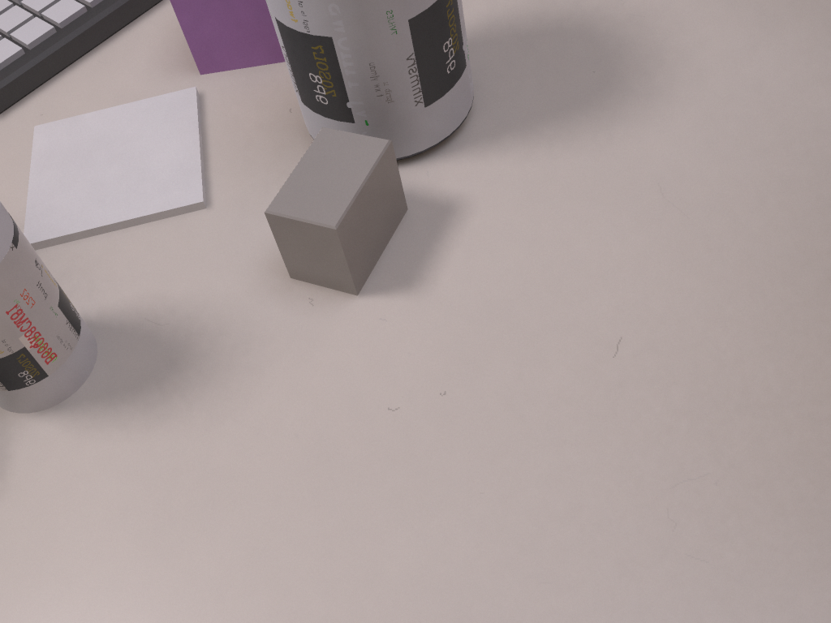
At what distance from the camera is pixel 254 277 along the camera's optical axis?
378mm

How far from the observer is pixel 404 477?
0.32 m

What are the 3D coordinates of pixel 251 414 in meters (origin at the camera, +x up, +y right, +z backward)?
(-0.036, -0.057, -0.339)

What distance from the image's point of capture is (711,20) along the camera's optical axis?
0.43m

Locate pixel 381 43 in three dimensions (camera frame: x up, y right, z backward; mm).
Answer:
(97, -12, -355)

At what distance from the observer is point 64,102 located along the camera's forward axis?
466mm

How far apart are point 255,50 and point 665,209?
0.674 ft

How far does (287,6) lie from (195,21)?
104 millimetres

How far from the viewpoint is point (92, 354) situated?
0.36m

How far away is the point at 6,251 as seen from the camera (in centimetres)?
31.0

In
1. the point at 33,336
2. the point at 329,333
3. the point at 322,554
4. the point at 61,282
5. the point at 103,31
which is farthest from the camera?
the point at 103,31

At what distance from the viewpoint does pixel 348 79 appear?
14.47 inches

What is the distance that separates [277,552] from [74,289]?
15.0cm

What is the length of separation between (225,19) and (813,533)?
1.050 feet

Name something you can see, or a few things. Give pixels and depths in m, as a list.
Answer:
- tile (115,169): 0.423 m

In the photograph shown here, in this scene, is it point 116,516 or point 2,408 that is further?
point 2,408

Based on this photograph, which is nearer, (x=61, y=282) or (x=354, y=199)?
(x=354, y=199)

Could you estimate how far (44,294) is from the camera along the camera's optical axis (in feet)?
1.09
